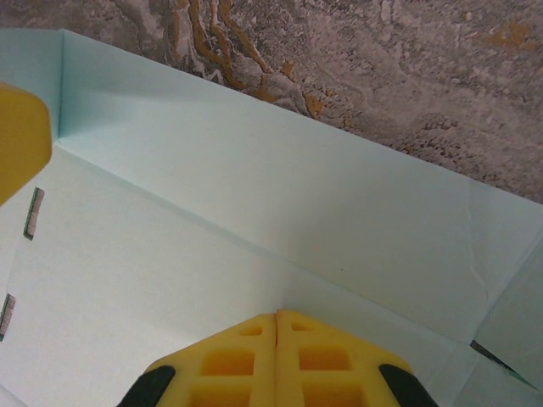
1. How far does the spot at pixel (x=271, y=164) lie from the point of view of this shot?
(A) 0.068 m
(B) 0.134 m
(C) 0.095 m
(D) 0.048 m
(C)
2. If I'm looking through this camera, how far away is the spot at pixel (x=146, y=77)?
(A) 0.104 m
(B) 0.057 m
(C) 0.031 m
(A)
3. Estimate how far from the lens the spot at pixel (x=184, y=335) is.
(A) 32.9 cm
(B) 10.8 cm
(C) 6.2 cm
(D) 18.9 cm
(B)
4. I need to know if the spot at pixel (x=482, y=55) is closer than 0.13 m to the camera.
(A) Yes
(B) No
(A)
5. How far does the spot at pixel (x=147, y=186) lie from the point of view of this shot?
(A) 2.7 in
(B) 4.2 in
(B)
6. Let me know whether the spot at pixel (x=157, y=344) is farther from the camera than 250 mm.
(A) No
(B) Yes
(A)
